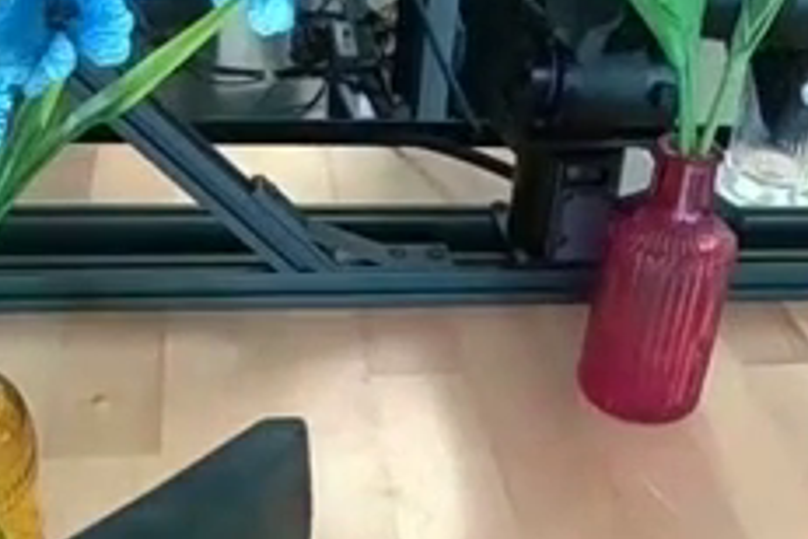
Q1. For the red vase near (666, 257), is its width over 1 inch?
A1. Yep

